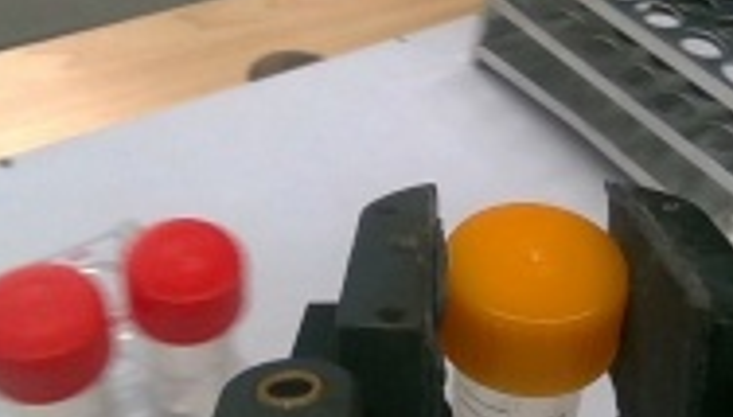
Give the depth of the surface at column 200, row 146 relative to the camera. (Unit: millimeters) Answer in JSON.
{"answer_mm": 365}
Camera-to-surface at column 540, row 352 range, in millimeters? Answer in JSON.
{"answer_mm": 95}
Guess how far the surface at column 360, row 146 is from the lens. (Unit: millimeters) Answer in JSON.
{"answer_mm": 377}
For the surface at column 559, row 165 and the surface at column 680, row 341, how much farther from the camera is the first, in millimeters? Answer in JSON.
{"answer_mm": 303}
Which sits closer to the camera, the surface at column 60, row 169 or the surface at column 352, row 387, in this frame? Answer in JSON.
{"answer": "surface at column 352, row 387"}
If you stretched a string from the surface at column 540, row 352 straight to the surface at column 680, row 341, how long would it be, in millimeters? Answer in JSON.
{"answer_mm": 19}
